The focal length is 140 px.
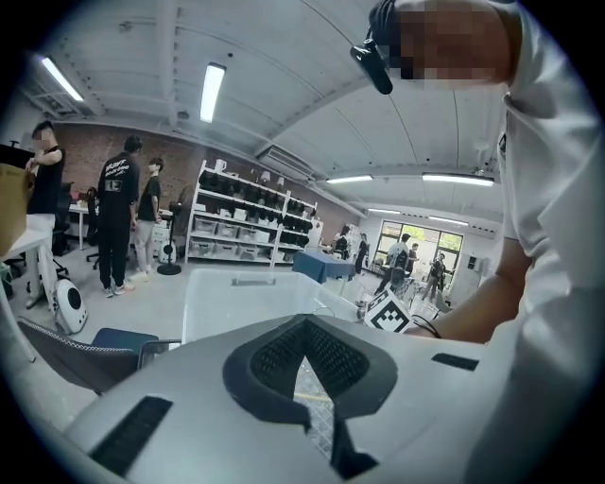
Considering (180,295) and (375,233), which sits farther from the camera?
(375,233)

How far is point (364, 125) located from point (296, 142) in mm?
1458

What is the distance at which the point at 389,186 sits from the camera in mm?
3447

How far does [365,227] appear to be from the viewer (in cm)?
532.0

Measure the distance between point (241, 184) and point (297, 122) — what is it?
67.23 inches

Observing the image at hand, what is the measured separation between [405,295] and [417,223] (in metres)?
3.277

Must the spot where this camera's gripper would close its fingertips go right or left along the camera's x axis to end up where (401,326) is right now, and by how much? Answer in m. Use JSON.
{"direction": "right", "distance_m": 0.166}

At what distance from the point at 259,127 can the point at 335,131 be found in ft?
4.775

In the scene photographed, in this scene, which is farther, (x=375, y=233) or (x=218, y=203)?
(x=375, y=233)

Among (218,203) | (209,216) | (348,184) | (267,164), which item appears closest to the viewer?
(209,216)

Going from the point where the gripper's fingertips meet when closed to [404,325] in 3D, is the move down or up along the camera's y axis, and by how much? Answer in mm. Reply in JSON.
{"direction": "down", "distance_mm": 93}

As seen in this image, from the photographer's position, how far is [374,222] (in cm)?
510.0

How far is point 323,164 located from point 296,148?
2.839 ft

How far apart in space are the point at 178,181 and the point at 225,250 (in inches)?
74.55

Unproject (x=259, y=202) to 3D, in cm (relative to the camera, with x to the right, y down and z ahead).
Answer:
(-99.6, -93.9, 318.4)

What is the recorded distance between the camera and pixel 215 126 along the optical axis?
228.1cm

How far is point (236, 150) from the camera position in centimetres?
292.8

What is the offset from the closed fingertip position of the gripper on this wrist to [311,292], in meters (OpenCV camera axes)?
(0.029, 0.147, 0.447)

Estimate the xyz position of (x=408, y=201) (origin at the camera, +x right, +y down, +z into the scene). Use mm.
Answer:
(3375, -1307, 3818)

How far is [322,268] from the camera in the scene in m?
1.864

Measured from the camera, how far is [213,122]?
84.29 inches

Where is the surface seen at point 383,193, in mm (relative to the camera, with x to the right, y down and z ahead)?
(2557, -1571, 4019)

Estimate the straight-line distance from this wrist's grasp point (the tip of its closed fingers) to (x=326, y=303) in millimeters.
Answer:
422

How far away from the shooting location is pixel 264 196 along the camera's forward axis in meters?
3.159

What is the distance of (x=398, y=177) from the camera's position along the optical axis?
2.492 meters

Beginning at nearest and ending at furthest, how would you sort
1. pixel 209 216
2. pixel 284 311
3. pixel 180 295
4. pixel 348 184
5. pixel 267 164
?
pixel 284 311, pixel 180 295, pixel 209 216, pixel 267 164, pixel 348 184

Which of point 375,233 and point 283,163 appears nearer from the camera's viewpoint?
point 283,163
